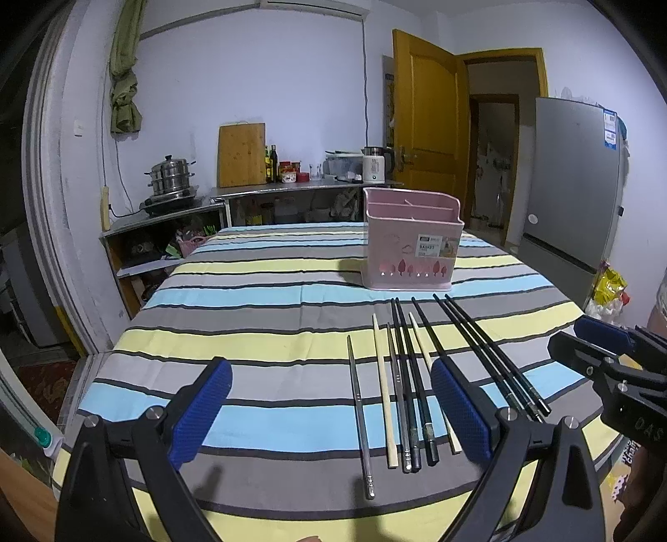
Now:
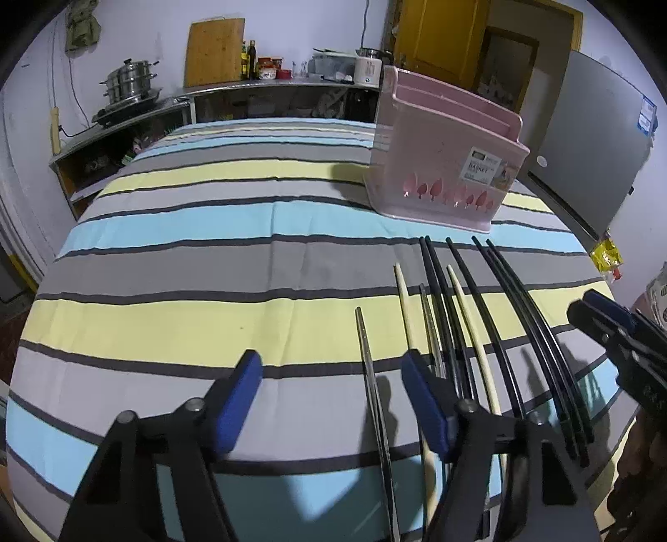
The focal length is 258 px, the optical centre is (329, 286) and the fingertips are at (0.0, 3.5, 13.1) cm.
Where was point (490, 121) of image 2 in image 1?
[437, 211]
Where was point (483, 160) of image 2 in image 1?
[429, 241]
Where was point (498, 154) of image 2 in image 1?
[439, 233]
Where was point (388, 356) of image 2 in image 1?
[364, 357]
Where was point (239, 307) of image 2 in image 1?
[283, 336]
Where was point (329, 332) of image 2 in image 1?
[332, 348]
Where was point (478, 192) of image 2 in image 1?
[432, 263]
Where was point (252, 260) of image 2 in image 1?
[290, 315]
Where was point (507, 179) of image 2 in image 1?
[451, 249]
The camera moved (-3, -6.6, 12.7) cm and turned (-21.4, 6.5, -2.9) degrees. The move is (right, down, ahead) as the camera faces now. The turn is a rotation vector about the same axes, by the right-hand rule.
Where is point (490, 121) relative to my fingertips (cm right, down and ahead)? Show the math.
Match in image 1: (437, 211)
Lens distortion: too large to triangulate
Depth by eye ≈ 18.5 cm
Right of the camera ≈ 16.6 cm
Down from the camera ≈ -17.0 cm
Offset = (right, down, depth) − fingertips = (16.6, -17.0, 18.5) − (0.0, 3.5, 13.1) = (16.6, -20.5, 5.4) cm
If I closed now, would that point be between the fingertips? no
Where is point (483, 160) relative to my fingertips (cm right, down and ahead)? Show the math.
Match in image 1: (429, 241)
Lens distortion: too large to triangulate
Depth by eye ≈ 18.1 cm
Right of the camera ≈ 13.9 cm
Down from the camera ≈ -11.4 cm
Offset = (right, down, depth) − fingertips = (13.9, -11.4, 18.1) − (0.0, 3.5, 13.1) = (13.9, -14.9, 5.0) cm
If I closed now, would that point be between the fingertips? no
